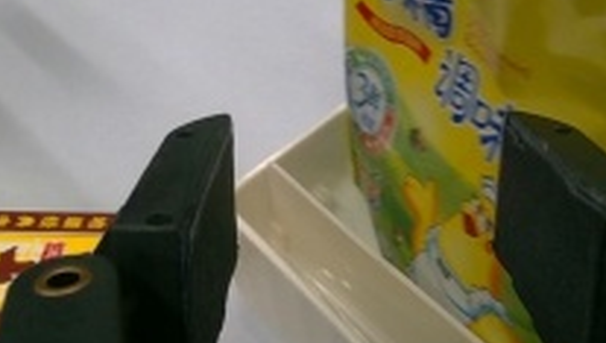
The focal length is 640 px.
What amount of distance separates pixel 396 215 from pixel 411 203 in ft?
0.053

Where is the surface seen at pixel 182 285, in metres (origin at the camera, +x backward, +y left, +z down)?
(-0.074, 0.014, 0.013)

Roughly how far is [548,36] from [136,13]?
1.088 ft

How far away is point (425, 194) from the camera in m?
0.208

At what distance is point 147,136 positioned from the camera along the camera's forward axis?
345 millimetres

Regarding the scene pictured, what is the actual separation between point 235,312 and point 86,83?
0.175 m

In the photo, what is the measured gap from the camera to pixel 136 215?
0.247ft

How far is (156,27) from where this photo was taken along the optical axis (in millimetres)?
401

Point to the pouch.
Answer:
(487,16)

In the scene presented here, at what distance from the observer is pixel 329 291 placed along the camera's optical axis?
0.268 metres

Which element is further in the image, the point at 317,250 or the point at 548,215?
the point at 317,250

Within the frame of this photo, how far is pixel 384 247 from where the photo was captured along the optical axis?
0.847ft

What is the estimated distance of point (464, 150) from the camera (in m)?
0.184

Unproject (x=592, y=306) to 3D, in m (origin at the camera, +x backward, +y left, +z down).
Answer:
(-0.075, -0.034, 0.016)

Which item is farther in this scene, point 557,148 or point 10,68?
point 10,68

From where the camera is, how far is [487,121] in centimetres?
17.1

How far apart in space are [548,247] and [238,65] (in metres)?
0.309

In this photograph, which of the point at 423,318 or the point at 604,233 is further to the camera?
the point at 423,318
